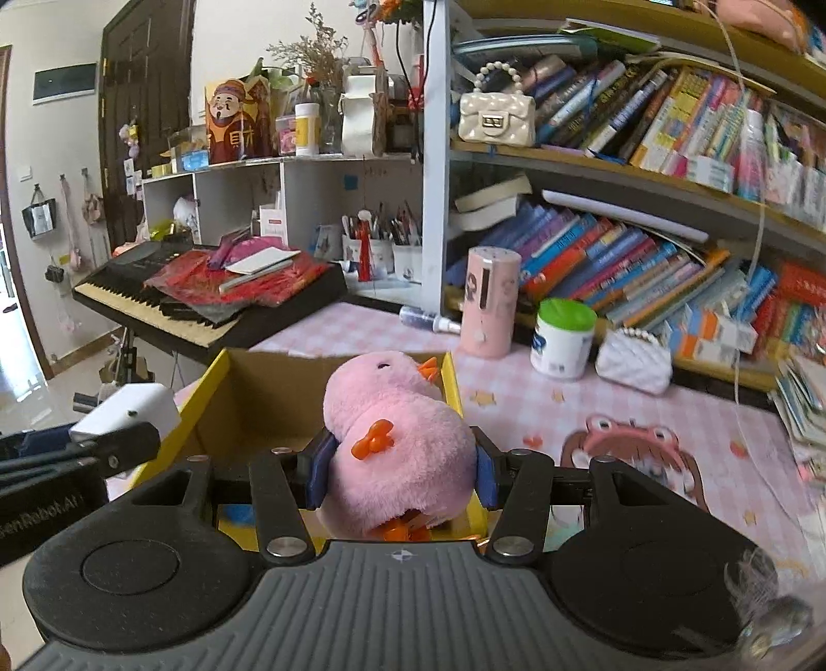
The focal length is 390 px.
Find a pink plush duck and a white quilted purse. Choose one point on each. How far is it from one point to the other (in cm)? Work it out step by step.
Pink plush duck: at (402, 467), depth ≈ 10.1 cm
White quilted purse: at (491, 117), depth ≈ 52.5 cm
Difference across the image ≈ 41.8 cm
Depth difference = 52.5 - 10.1 = 42.4 cm
Distance = sqrt(difference across the image^2 + depth difference^2) = sqrt(41.8^2 + 42.4^2) = 59.5 cm
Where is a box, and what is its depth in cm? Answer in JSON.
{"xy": [253, 401], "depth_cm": 40.8}
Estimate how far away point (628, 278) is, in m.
0.595
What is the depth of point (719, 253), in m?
0.491
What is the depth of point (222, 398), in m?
0.369
